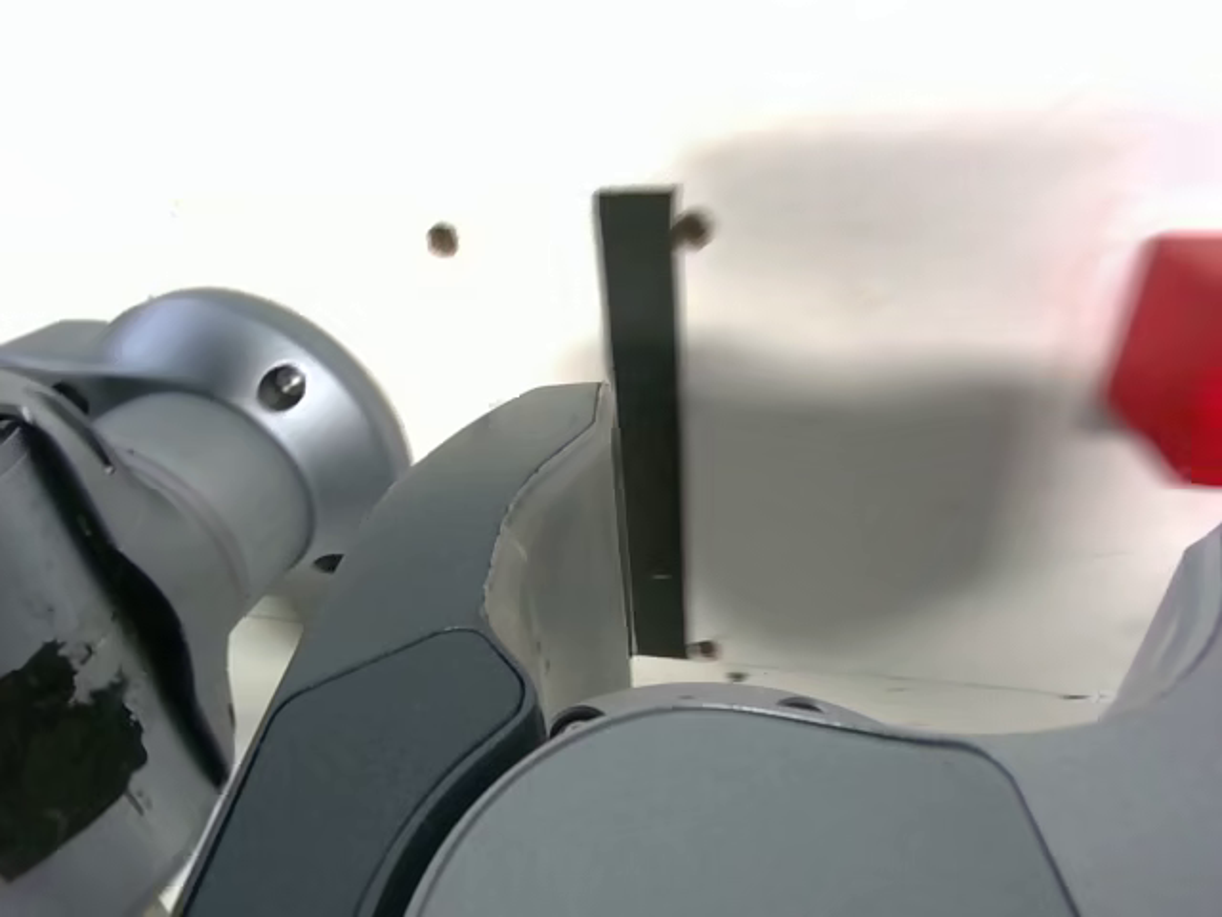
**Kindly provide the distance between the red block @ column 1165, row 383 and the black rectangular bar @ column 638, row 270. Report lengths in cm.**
Approximately 11.8 cm

